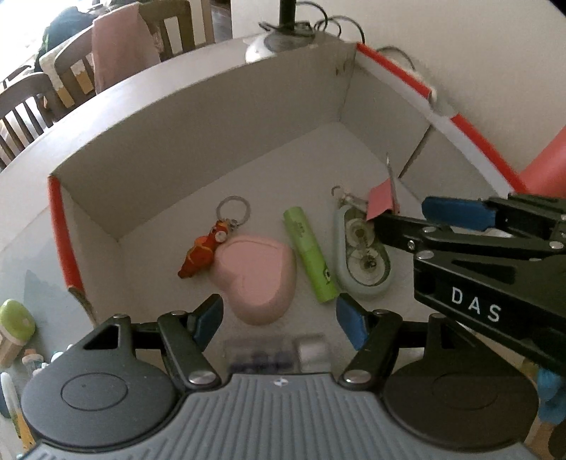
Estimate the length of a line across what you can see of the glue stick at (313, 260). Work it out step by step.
Actual size ≈ 7.8 cm
Edges: (290, 208), (330, 299)
Size in pixels = √((330 - 290)² + (299 - 208)²) = 99 px
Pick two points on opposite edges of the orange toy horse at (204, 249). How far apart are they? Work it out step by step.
Actual size ≈ 5.2 cm
Edges: (187, 277), (223, 220)
Size in pixels = √((223 - 187)² + (277 - 220)²) = 67 px
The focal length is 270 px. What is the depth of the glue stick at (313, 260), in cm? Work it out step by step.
Depth = focal length × actual size / size in pixels = 270 × 7.8 / 99 = 21.3 cm
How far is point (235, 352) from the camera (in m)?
0.180
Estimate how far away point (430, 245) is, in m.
0.101
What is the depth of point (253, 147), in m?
0.235
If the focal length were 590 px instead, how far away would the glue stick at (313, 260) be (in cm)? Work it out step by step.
Depth = focal length × actual size / size in pixels = 590 × 7.8 / 99 = 46.5 cm
